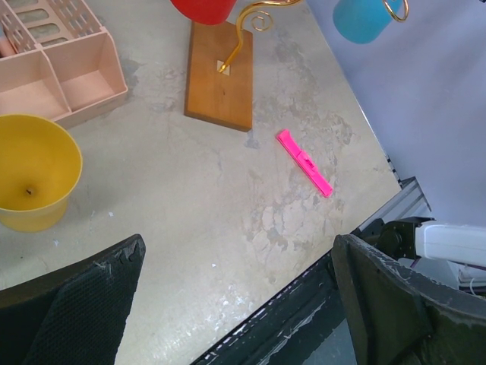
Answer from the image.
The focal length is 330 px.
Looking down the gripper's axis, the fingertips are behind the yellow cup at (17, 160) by 15 centimeters.
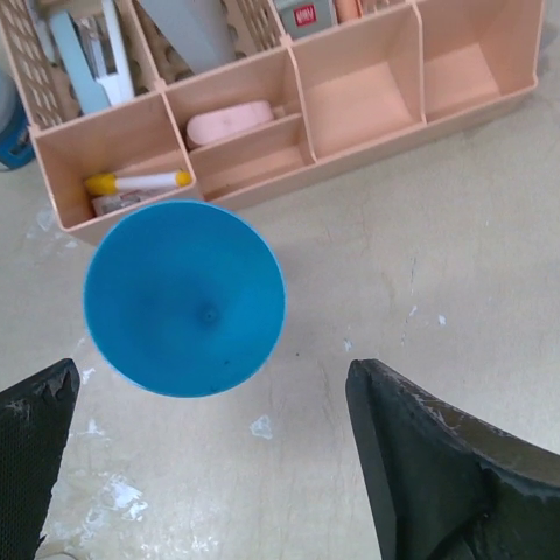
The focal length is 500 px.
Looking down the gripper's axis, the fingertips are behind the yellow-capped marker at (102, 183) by 21 centimeters.
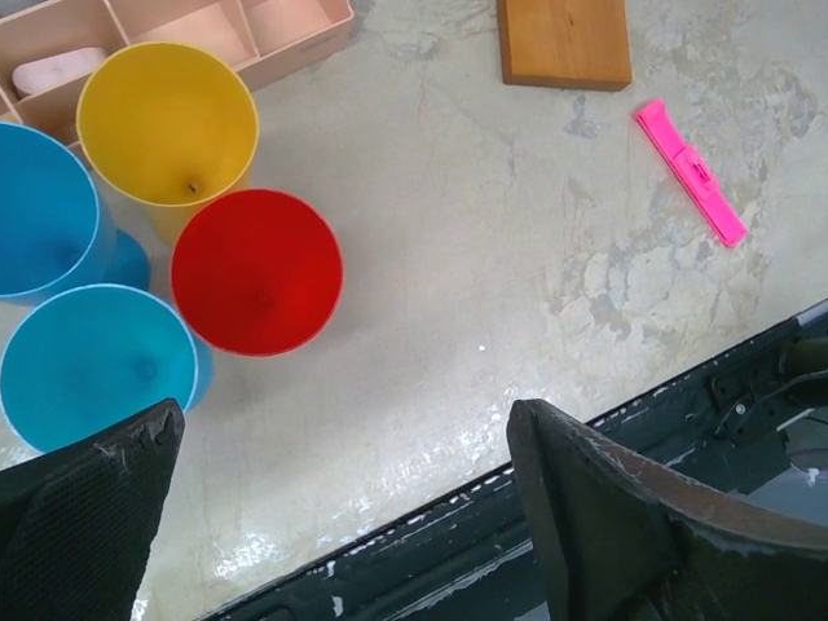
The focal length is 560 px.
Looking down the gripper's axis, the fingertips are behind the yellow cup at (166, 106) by 22 centimeters.
